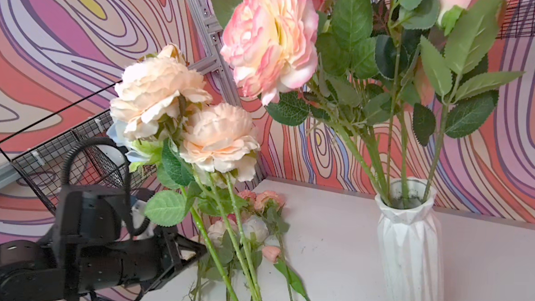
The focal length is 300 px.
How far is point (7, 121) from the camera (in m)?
0.572
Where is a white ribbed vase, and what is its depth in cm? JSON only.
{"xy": [407, 229], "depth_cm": 37.0}
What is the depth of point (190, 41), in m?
0.814
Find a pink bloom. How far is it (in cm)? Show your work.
Location: (269, 35)
Edge pixels: (227, 63), (317, 19)
Span in pixels = √((317 − 227)² + (63 − 19)²) = 100 px
True span ≈ 6.7 cm
Distance = focal length × true span ÷ span in pixels = 300 × 6.7 ÷ 100 = 20.1 cm
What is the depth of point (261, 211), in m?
0.822
